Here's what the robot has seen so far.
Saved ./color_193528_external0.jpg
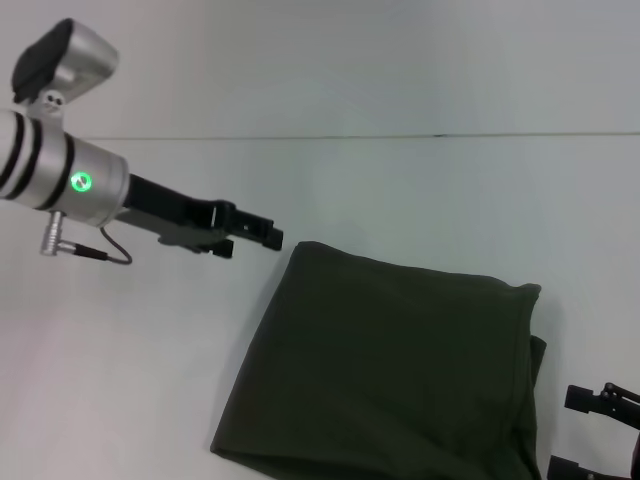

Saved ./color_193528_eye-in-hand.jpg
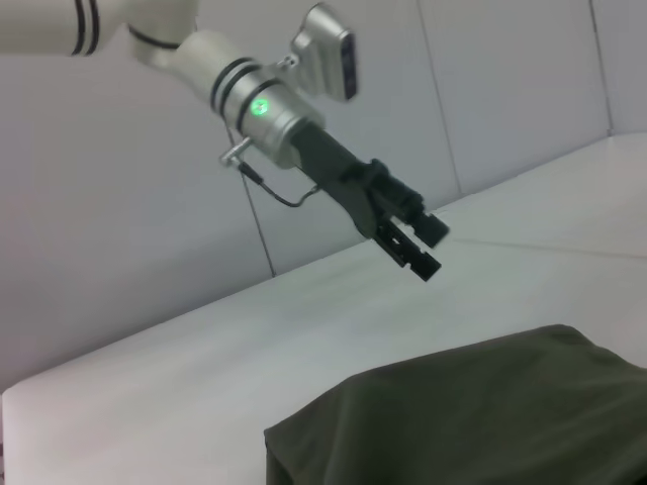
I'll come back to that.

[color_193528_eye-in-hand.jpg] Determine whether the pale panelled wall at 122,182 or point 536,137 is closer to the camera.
the pale panelled wall at 122,182
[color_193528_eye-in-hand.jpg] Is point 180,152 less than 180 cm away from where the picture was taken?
yep
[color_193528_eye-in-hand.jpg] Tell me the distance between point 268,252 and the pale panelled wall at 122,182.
23.7 cm
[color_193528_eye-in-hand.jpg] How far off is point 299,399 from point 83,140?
49.7 cm
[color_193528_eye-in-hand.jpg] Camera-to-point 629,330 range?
47.0 cm
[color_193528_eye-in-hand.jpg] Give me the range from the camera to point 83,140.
80.9 cm
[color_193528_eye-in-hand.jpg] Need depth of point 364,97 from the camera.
100.8 cm
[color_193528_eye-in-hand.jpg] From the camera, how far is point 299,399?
51.1 cm
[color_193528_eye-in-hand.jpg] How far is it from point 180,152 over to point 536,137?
70.0 cm
